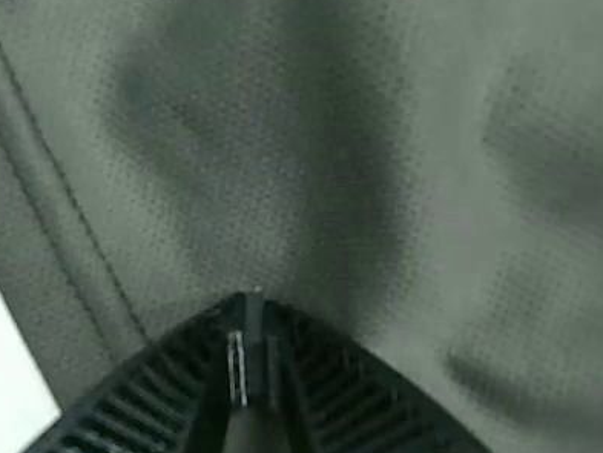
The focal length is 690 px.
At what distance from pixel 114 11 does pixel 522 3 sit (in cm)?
7.1

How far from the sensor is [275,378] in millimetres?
114

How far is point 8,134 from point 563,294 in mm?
105

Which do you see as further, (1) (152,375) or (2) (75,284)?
(2) (75,284)

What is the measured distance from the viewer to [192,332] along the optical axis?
0.114 metres

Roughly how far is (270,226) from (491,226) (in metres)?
0.040

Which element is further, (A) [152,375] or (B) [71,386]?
(B) [71,386]

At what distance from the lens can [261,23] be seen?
4.49 inches

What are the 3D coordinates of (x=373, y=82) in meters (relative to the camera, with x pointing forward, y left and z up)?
(0.114, -0.012, 0.024)

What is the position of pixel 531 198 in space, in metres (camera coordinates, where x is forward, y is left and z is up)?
(0.127, -0.042, 0.005)

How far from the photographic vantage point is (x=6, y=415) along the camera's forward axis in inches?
5.31

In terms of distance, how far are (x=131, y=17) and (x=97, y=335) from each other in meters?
0.057

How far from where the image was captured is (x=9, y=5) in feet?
0.385

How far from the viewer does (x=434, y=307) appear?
4.98 inches

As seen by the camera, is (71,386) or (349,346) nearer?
(349,346)

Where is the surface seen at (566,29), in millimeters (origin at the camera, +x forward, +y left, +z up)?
(121, -47, 35)

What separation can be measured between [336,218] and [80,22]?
0.183 ft

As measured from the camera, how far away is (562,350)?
13.2 centimetres

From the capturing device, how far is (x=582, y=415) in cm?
13.4

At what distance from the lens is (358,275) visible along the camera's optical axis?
0.124 metres

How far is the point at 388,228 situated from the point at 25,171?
0.065 metres
